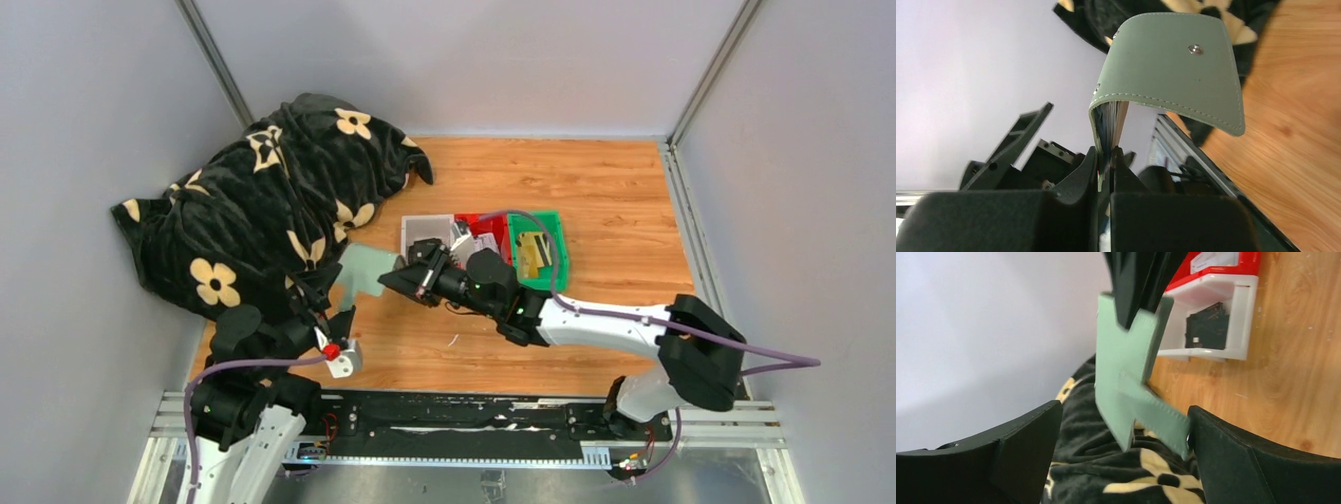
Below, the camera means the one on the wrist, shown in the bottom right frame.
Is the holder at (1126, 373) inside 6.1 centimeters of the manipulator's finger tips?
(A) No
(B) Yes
(B) Yes
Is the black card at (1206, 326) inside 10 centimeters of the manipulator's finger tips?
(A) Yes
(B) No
(B) No
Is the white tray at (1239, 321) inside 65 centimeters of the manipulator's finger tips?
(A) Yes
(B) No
(A) Yes
